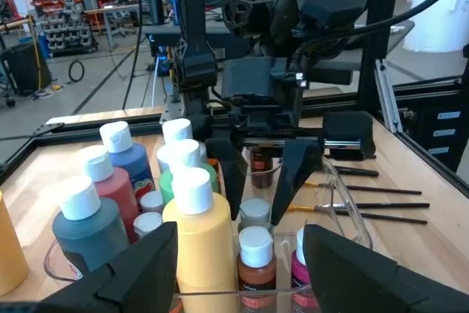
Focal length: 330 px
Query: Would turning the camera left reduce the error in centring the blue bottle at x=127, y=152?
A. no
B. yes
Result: B. yes
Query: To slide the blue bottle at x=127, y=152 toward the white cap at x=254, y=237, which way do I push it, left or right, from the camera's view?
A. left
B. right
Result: B. right
